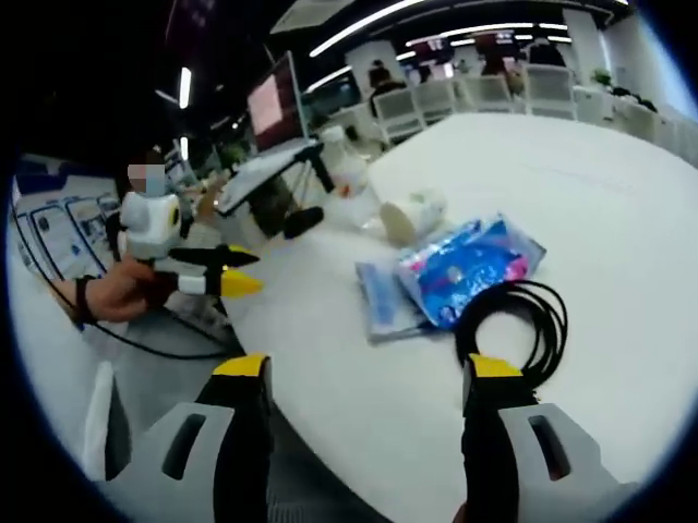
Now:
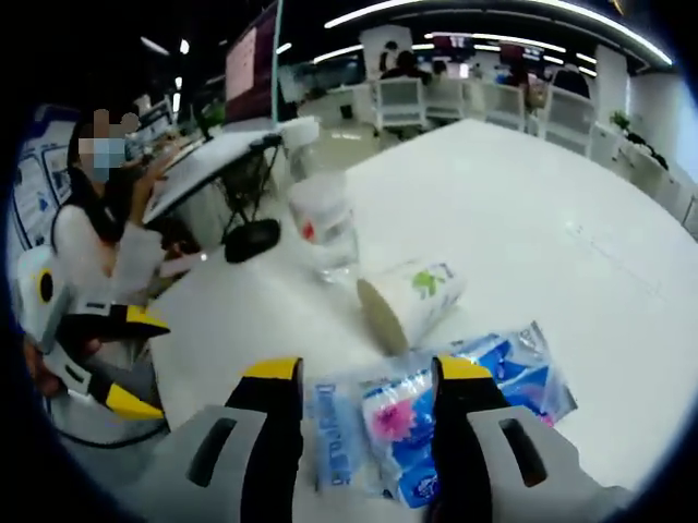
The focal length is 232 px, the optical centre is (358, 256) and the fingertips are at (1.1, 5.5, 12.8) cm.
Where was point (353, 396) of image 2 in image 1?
[388, 268]
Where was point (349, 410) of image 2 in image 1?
[387, 277]
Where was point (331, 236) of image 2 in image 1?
[361, 190]
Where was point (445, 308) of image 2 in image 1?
[435, 216]
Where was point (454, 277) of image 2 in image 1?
[436, 195]
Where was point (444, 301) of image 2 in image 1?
[431, 206]
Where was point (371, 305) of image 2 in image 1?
[391, 220]
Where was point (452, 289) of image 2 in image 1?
[436, 202]
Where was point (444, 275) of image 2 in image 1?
[429, 194]
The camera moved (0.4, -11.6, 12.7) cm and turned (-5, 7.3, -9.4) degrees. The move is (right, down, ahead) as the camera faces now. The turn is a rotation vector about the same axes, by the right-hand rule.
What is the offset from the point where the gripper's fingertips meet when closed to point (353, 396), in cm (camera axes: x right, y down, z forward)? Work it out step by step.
Match in image 1: (388, 268)
Lens distortion: too large to triangulate
Estimated depth ≈ 15.8 cm
Right of the camera ≈ -0.4 cm
Down from the camera ≈ 11.0 cm
From the fingertips = (right, down, depth) − fingertips = (-0.4, 11.0, 15.8) − (1.1, 5.5, 12.8) = (-1.5, 5.5, 3.0) cm
Between the fingers? no
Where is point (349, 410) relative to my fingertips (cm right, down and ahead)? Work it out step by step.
Match in image 1: (387, 277)
Lens distortion: too large to triangulate
Estimated depth ≈ 15.1 cm
Right of the camera ≈ -0.7 cm
Down from the camera ≈ 12.0 cm
From the fingertips = (right, down, depth) − fingertips = (-0.7, 12.0, 15.1) − (1.1, 5.5, 12.8) = (-1.8, 6.5, 2.3) cm
Between the fingers? no
